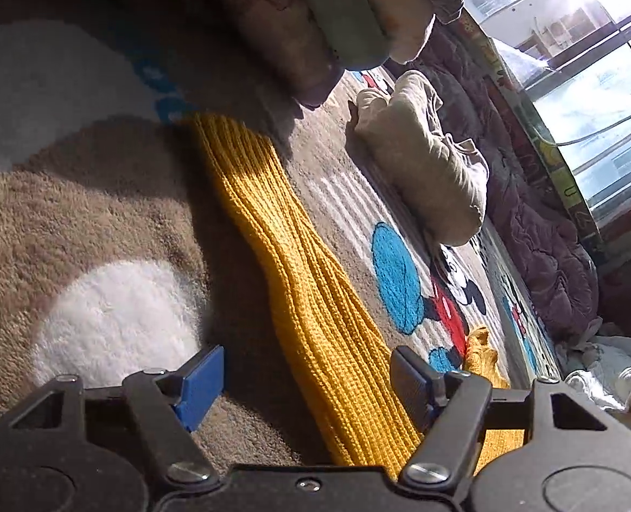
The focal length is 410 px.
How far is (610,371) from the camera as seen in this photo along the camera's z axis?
3.425 ft

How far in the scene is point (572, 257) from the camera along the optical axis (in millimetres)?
1449

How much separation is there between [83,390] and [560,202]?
1910mm

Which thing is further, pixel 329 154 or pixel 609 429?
pixel 329 154

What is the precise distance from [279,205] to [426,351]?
17.4 centimetres

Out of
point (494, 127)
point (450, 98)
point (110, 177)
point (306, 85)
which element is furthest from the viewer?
point (494, 127)

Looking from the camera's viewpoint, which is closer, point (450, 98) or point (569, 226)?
point (450, 98)

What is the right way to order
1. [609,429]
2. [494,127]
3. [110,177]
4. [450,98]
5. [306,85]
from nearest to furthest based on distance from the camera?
[609,429], [110,177], [306,85], [450,98], [494,127]

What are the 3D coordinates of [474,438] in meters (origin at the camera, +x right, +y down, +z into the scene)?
(0.031, 0.035, 0.069)

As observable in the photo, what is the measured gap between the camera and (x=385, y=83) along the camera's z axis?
0.967 m

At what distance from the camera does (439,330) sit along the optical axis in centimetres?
35.1

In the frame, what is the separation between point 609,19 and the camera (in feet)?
4.165

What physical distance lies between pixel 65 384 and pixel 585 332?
1.726 metres

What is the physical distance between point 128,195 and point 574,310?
164.9cm

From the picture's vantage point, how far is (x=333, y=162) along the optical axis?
0.347 meters

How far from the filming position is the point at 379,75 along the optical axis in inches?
37.92

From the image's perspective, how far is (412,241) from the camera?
1.378 ft

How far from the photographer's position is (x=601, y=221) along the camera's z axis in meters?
1.568

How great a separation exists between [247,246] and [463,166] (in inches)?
15.36

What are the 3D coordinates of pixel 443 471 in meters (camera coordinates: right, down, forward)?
(0.022, 0.037, 0.060)

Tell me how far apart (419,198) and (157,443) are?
1.464 ft

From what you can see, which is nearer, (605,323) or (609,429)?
(609,429)

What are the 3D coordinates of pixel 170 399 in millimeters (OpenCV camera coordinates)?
(-35, 35, 90)
